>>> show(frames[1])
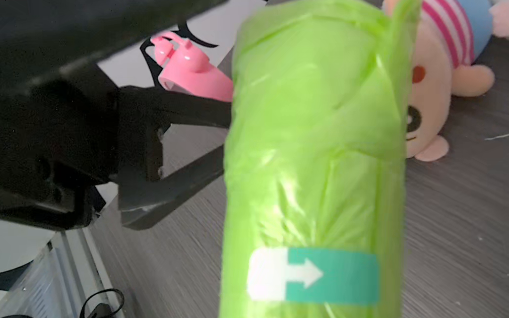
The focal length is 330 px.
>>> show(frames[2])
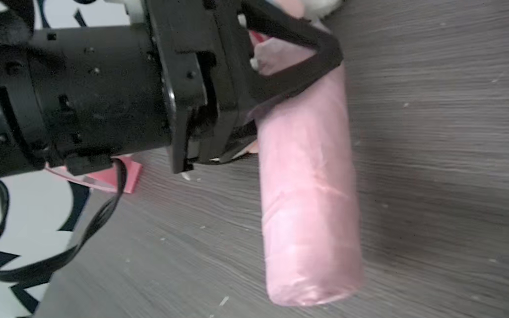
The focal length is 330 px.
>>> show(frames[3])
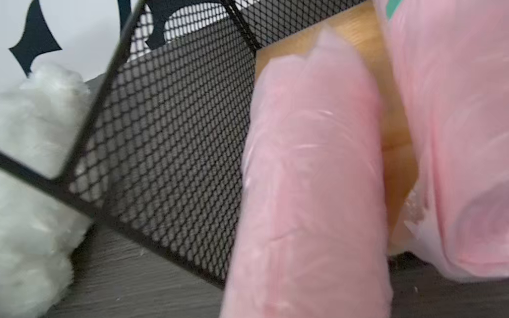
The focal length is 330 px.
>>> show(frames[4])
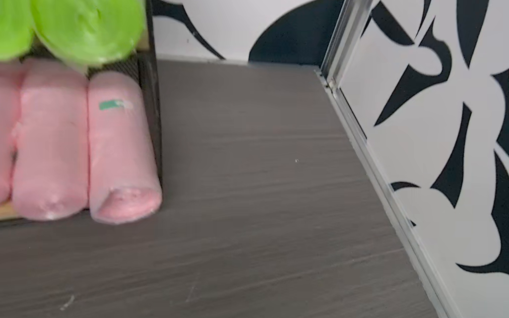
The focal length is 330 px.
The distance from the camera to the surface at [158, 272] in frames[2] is 15 inches.
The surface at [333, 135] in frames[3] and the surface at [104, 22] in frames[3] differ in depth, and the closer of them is the surface at [333, 135] in frames[3].
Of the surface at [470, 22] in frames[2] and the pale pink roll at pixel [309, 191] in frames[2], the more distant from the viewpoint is the surface at [470, 22] in frames[2].
